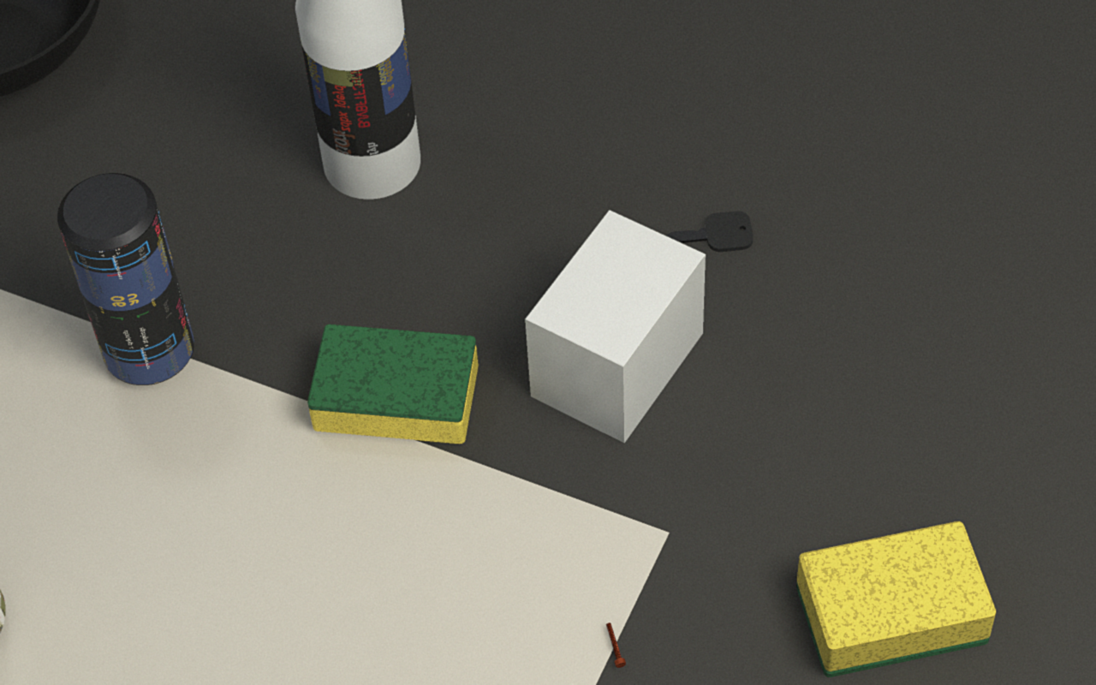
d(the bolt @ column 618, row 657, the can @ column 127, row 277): 0.3 meters.
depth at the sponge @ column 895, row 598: 1.2 meters.
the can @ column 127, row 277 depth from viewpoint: 1.2 meters.
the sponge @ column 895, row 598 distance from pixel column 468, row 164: 0.4 meters.
